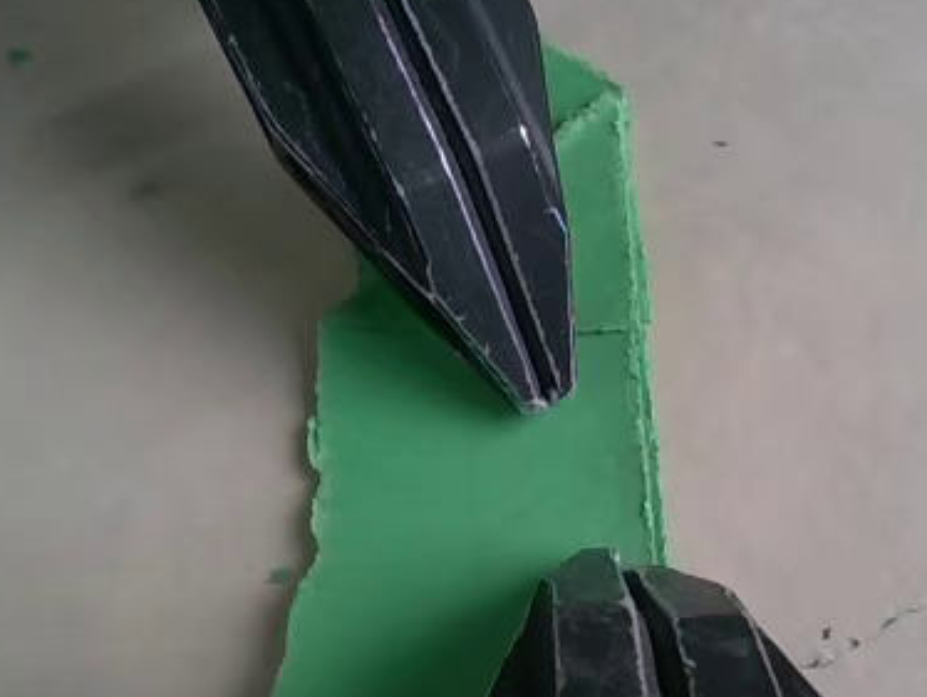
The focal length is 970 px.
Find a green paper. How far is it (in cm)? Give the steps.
Location: (452, 502)
Opposite edges: (312, 508), (663, 554)
Apparent size = sqrt((663 - 312)^2 + (554 - 508)^2) = 354 px
Actual size: about 4.1 cm
Distance = focal length * actual size / apparent size = 970 * 4.1 / 354 = 11.2 cm
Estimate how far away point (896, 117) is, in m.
0.13
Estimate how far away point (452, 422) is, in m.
0.12
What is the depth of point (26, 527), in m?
0.12
